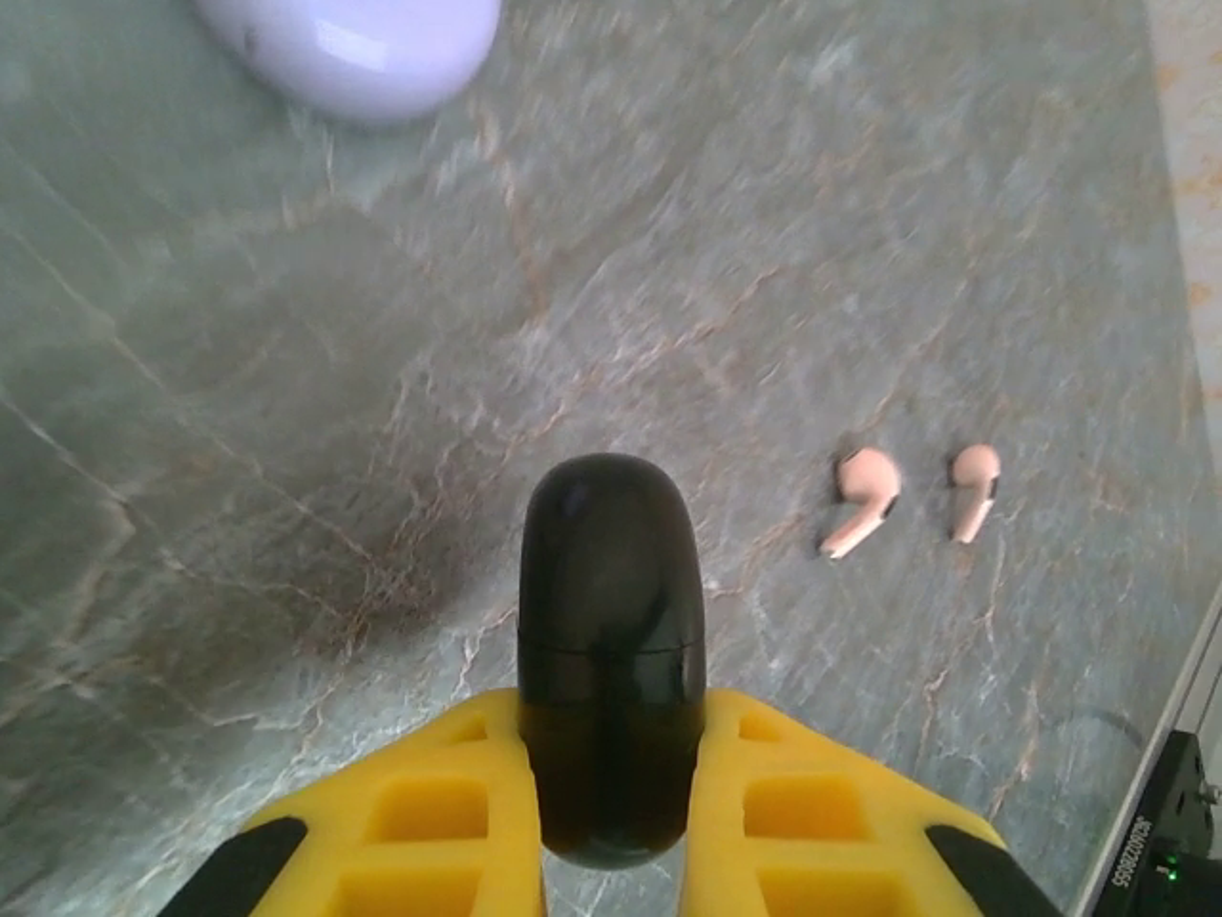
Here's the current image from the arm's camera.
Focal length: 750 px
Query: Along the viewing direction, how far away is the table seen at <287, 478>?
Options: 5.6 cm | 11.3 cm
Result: 11.3 cm
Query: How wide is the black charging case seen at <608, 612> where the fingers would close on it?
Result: 1.9 cm
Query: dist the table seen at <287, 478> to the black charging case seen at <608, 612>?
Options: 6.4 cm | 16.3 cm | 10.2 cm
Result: 6.4 cm
